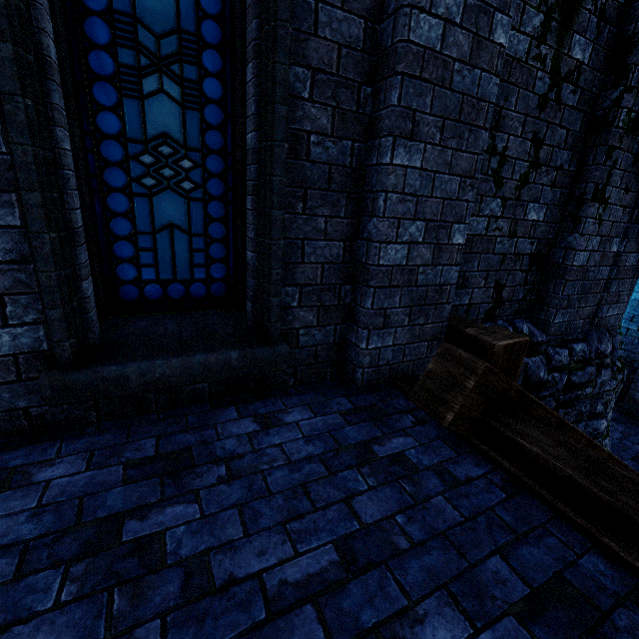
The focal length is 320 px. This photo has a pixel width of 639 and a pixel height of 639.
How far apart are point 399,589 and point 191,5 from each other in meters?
3.57

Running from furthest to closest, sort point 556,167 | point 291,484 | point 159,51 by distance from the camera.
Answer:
point 556,167
point 159,51
point 291,484

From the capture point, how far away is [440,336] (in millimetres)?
3211

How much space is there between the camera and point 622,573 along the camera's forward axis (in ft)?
5.07

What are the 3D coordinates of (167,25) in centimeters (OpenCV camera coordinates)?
(-101, -194, 211)

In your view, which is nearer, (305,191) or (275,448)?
(275,448)

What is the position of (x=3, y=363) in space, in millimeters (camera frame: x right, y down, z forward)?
(-1923, 270, 1944)

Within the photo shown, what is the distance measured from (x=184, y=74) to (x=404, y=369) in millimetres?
2975

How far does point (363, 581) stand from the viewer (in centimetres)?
142

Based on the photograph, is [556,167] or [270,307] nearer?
[270,307]

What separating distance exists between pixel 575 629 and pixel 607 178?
427 centimetres

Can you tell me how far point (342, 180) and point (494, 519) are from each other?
247 centimetres

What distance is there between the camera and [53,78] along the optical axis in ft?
5.35

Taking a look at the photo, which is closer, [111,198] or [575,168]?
[111,198]

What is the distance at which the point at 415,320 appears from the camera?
2982 millimetres

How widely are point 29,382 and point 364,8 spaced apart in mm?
3339

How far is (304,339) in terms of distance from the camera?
2844mm

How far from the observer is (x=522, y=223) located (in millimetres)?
3646

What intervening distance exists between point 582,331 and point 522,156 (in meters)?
2.74

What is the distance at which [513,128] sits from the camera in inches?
123

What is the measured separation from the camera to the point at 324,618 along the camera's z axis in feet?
4.22

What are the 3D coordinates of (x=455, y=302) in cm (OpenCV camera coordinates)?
(152, -20, 357)

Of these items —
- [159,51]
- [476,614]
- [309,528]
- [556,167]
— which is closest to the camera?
[476,614]
